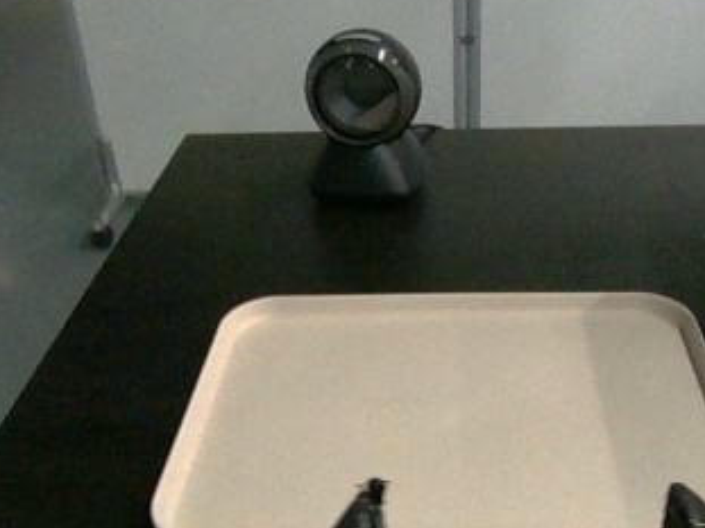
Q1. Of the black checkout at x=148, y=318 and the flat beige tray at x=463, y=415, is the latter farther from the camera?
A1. no

